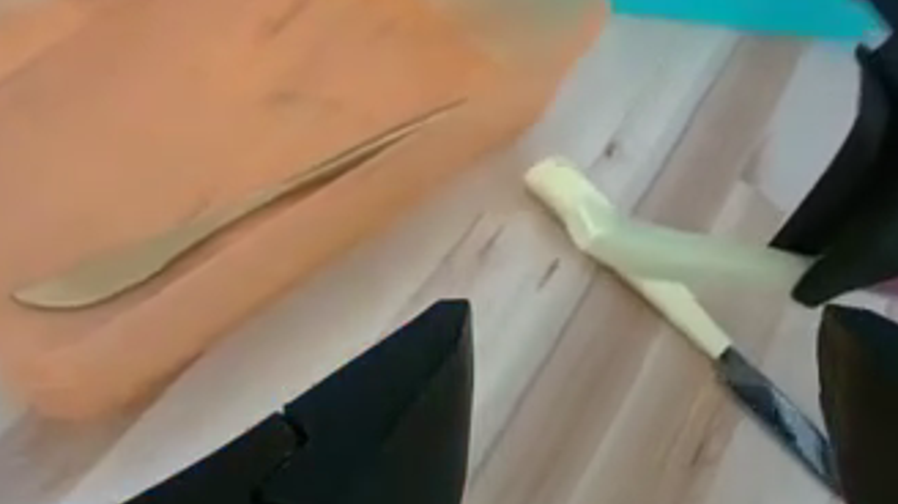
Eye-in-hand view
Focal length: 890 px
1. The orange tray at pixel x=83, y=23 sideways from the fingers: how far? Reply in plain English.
Centering the tool tip on the orange tray at pixel x=83, y=23 calls for a sideways translation of 20.6 cm to the left.
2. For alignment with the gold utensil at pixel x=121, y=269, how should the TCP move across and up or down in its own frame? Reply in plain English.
The alignment correction needed for the gold utensil at pixel x=121, y=269 in the gripper's frame is 16.3 cm to the left and 7.5 cm down.
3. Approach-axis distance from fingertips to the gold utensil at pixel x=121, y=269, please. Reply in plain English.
Along where the gripper points, the separation between its tips and the gold utensil at pixel x=121, y=269 is 17.8 cm.
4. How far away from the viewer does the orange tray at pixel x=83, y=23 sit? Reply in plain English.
In this image, the depth of the orange tray at pixel x=83, y=23 is roughly 35.7 cm.
